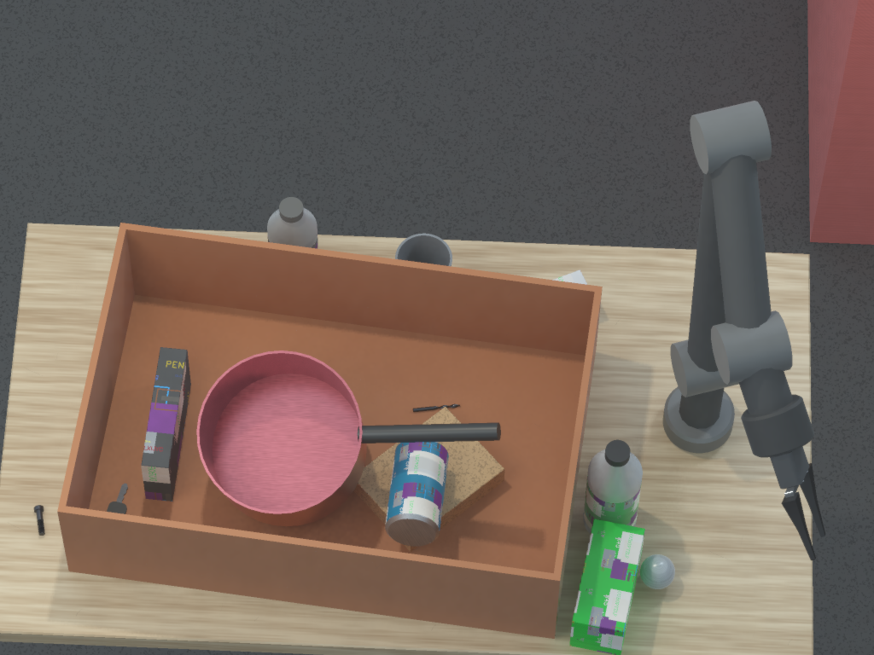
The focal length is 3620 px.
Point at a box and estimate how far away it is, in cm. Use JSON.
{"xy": [166, 424], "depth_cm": 442.6}
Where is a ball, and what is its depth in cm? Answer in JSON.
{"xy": [657, 571], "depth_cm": 440.0}
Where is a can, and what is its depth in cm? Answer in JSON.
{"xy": [416, 493], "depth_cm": 436.4}
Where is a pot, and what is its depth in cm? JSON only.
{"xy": [296, 437], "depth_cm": 447.1}
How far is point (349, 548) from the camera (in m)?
4.27
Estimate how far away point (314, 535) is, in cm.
446.1
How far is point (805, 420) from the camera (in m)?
4.00
